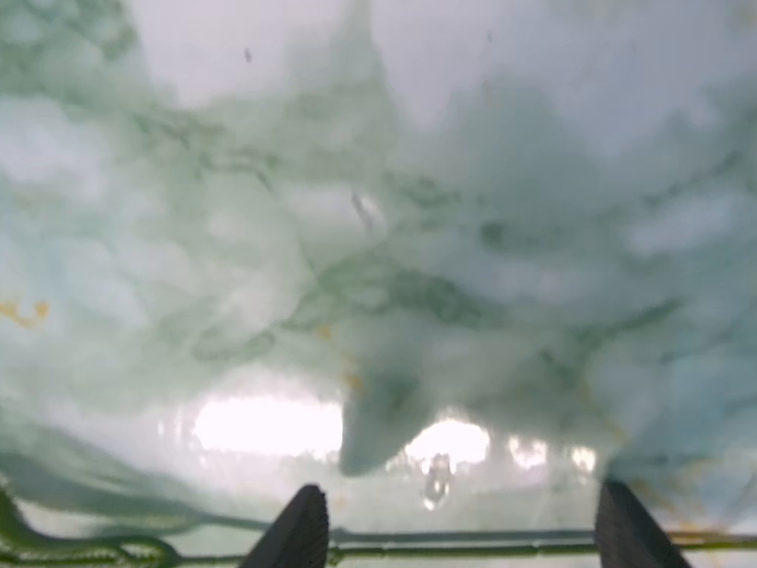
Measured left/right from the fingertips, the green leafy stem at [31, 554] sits four inches to the left.
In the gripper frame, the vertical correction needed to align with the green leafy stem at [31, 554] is one inch down.
